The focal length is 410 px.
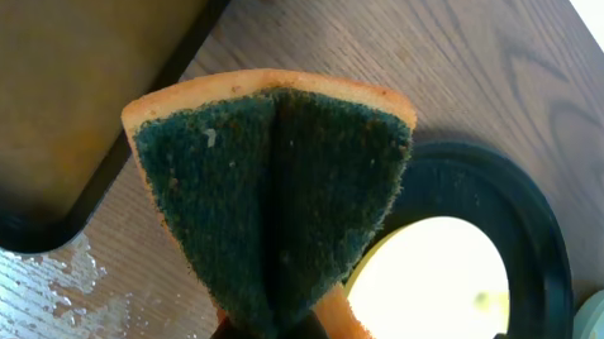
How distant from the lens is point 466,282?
1.254ft

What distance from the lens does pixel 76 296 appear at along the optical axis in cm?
23.0

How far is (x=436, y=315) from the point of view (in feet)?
1.202

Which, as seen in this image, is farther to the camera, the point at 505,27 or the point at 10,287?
the point at 505,27

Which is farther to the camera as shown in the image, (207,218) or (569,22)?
(569,22)

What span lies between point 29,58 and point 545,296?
49.0 cm

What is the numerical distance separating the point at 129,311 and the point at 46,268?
5.6 centimetres

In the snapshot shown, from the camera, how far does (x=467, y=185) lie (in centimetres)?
37.6

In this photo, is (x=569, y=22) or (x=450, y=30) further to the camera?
(x=569, y=22)

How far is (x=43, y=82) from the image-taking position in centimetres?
21.4

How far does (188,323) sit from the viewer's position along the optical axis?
0.865 feet

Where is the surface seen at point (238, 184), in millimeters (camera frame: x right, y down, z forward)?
(-12, 3, 79)

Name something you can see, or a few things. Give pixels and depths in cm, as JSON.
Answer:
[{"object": "folded orange sponge", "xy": [272, 200], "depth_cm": 8.5}, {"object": "small tray", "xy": [14, 72], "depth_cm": 20.7}]

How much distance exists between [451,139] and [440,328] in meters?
0.166

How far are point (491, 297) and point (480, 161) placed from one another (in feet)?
0.440

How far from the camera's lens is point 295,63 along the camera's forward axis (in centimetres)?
29.4

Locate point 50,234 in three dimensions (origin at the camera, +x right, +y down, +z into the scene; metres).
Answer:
(-0.139, 0.036, 0.214)

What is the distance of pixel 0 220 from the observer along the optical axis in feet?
0.675
